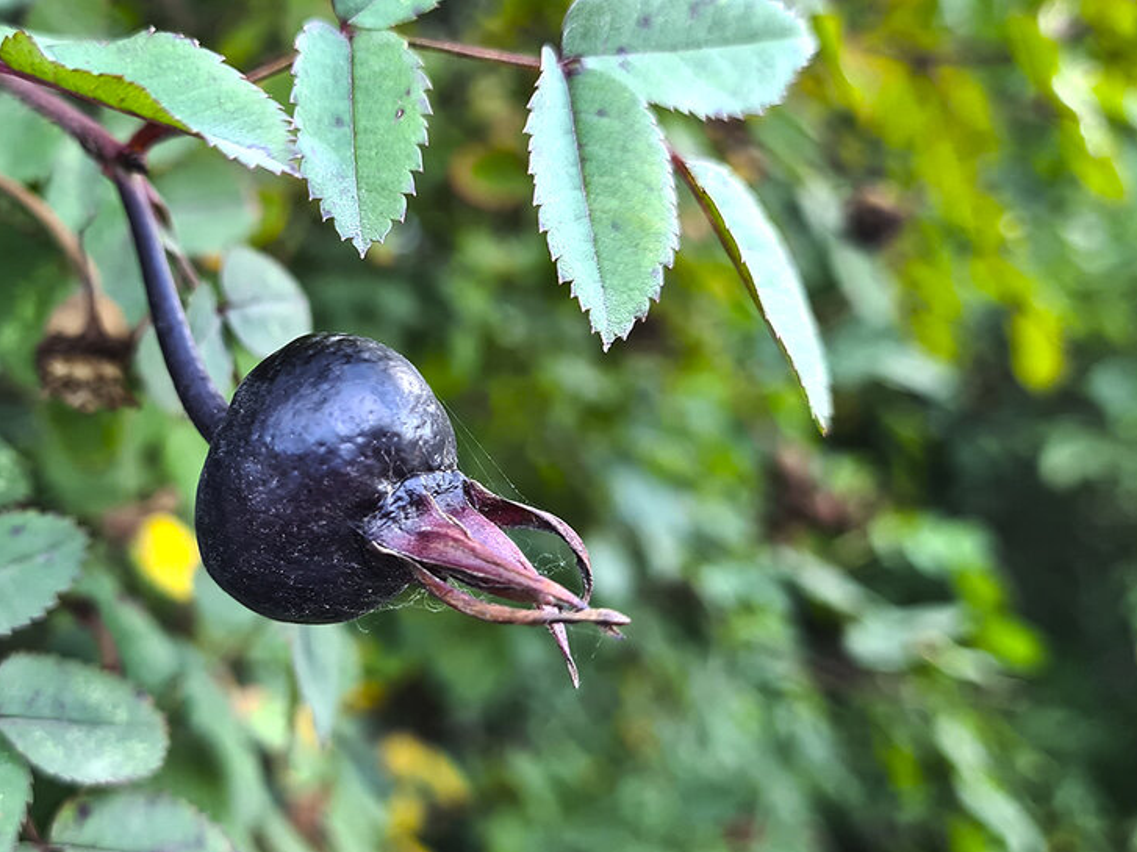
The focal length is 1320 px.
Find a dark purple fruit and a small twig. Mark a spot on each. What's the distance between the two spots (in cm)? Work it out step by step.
Dark purple fruit: at (365, 497), depth ≈ 6.3 cm
Small twig: at (169, 310), depth ≈ 7.3 cm
Difference across the image ≈ 1.5 cm
Depth difference = 7.3 − 6.3 = 1.0 cm
Distance = √(difference across the image² + depth difference²) = √(1.5² + 1.0²) = 1.8 cm
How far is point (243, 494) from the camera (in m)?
0.063
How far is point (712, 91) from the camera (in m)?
0.077
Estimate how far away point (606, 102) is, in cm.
7.3
